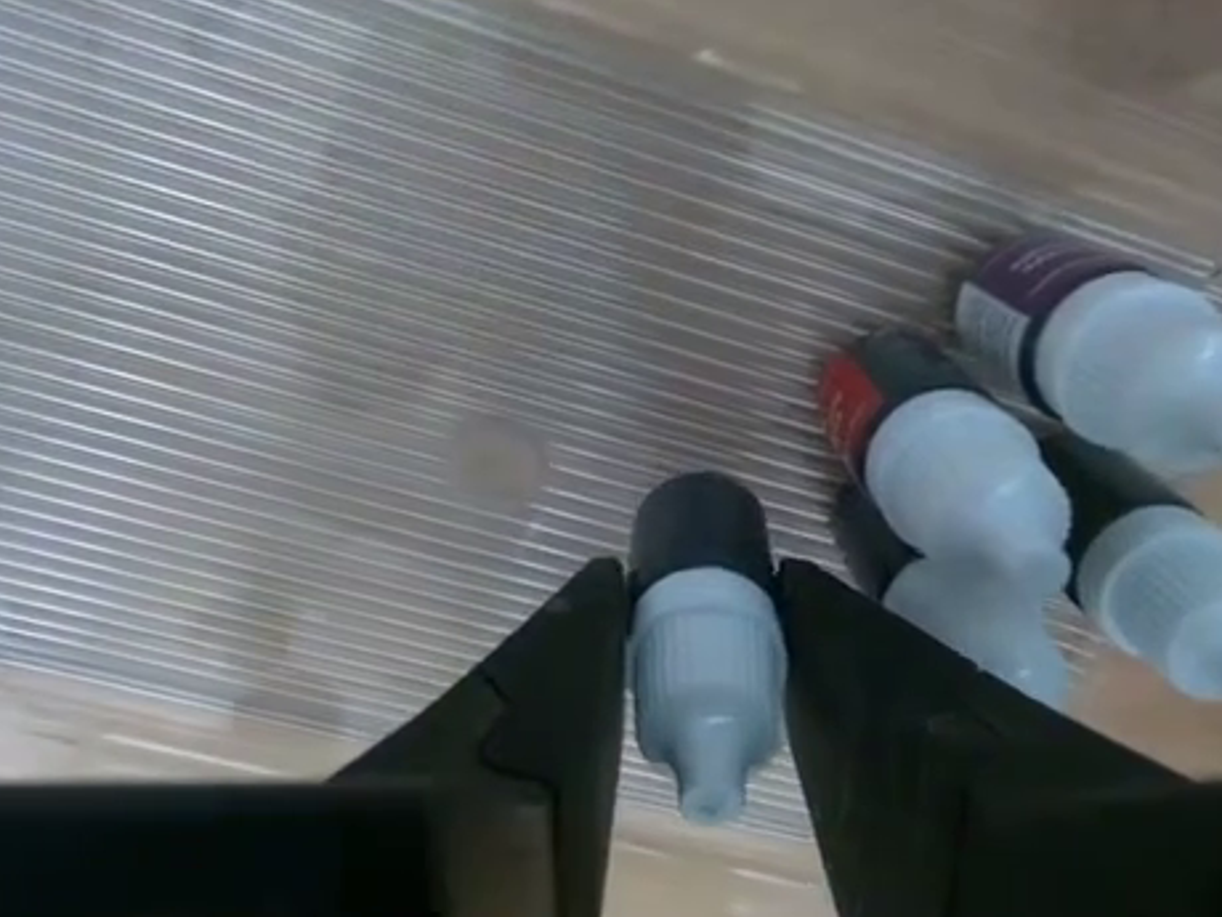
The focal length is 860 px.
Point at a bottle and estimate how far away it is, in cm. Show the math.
Pixel: (1125, 357)
Opposite edges: (1094, 439), (1166, 282)
Apparent size = sqrt((1166 - 1094)^2 + (439 - 282)^2) = 173 px
True size ≈ 1.7 cm
Distance = focal length * true size / apparent size = 860 * 1.7 / 173 = 8.5 cm
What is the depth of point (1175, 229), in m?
0.116
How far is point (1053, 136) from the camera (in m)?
0.111
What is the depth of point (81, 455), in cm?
12.6
